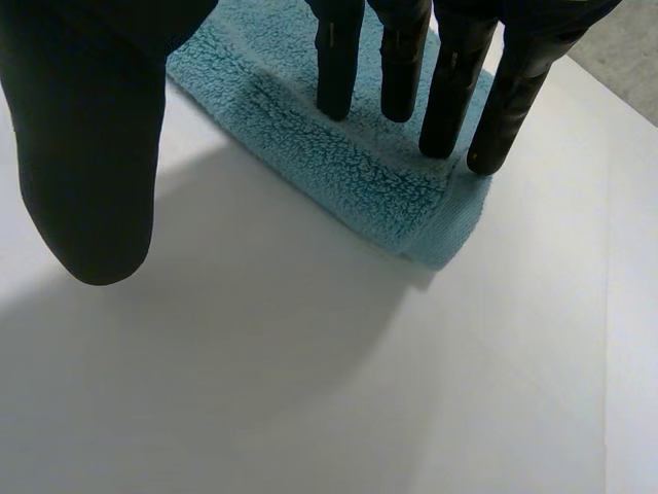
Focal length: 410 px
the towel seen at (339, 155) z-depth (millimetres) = 153
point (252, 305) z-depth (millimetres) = 126
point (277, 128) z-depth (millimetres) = 155
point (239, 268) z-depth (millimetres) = 130
